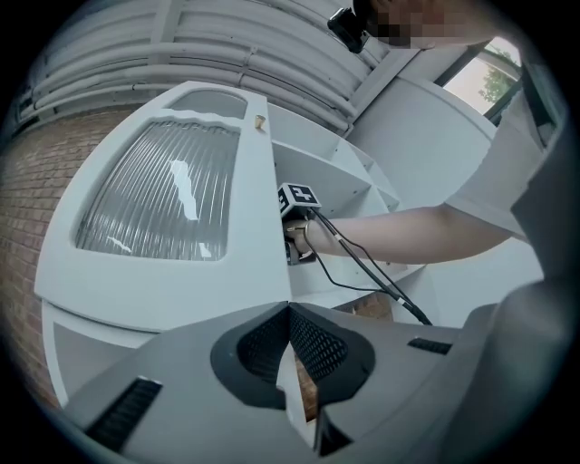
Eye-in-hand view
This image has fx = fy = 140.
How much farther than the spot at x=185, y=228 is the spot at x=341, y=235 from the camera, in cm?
10.1
